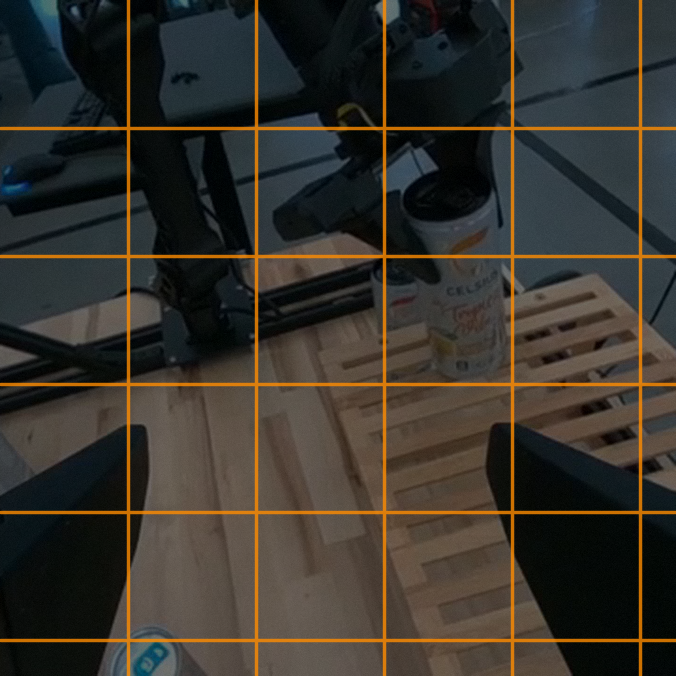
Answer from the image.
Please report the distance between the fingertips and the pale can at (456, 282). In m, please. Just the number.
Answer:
0.314
